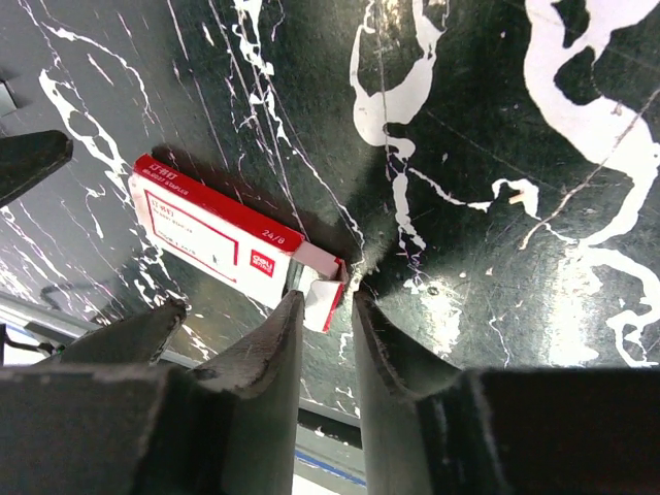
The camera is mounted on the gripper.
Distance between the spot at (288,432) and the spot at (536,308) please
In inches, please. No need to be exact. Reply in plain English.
About 3 inches.
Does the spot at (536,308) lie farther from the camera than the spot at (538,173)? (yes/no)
Yes
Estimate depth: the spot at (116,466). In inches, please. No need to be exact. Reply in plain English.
The depth is 1 inch.
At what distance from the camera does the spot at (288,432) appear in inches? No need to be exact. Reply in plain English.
Roughly 4 inches from the viewpoint.
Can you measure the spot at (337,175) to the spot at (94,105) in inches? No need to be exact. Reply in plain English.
It comes to 4 inches.
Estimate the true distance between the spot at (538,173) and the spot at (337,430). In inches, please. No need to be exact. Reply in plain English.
Estimated: 9 inches.
